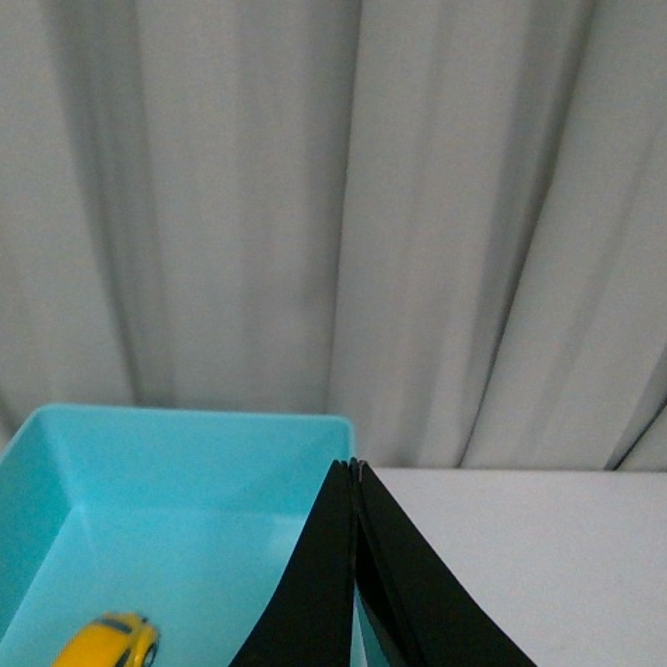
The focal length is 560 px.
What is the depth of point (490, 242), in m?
0.385
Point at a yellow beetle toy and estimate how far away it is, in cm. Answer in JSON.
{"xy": [106, 646], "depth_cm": 33.3}
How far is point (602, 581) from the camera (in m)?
0.419
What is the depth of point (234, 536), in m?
0.448
